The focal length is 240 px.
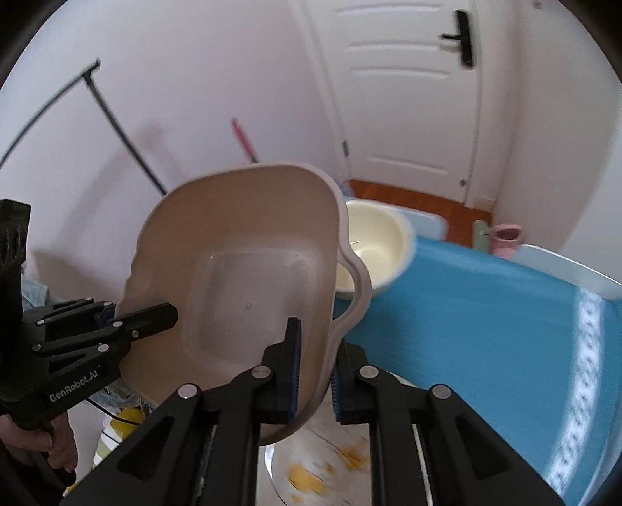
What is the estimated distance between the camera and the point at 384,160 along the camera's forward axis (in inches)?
46.99

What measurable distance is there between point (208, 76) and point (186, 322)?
0.828 meters

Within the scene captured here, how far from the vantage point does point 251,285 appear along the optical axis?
173mm

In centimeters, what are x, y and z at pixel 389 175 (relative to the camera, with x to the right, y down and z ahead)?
(45.2, -50.3, 126.4)

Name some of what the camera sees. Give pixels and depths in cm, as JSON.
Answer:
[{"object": "worktop", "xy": [486, 311], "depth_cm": 20.0}, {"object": "dish", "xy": [241, 280], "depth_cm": 17.6}]

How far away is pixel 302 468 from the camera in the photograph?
0.160 m

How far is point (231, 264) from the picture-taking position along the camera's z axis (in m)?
0.182

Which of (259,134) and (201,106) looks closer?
(201,106)

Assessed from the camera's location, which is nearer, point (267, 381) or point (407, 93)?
point (267, 381)

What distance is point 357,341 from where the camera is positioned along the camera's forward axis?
0.763ft

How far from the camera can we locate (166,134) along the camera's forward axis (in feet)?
1.834

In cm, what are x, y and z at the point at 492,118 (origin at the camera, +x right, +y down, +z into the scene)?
(76.7, -60.8, 64.6)

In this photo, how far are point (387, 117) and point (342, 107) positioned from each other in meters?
0.237

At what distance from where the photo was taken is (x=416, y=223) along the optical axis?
0.270 metres

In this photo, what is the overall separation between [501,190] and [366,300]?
3.841ft

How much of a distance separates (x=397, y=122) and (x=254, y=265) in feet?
3.676

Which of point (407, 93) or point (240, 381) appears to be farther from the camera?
point (407, 93)

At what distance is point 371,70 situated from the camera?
30.22 inches
